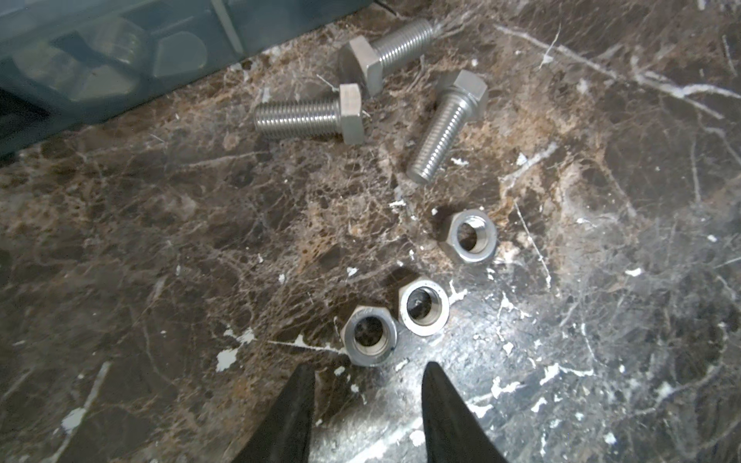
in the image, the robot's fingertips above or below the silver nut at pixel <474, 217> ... below
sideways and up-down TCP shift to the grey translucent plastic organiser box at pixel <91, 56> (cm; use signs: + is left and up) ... [10, 10]
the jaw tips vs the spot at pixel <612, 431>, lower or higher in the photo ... higher
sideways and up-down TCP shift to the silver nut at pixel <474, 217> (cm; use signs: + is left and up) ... [-5, 4]
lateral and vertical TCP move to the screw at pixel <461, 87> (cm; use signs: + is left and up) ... [-4, 9]
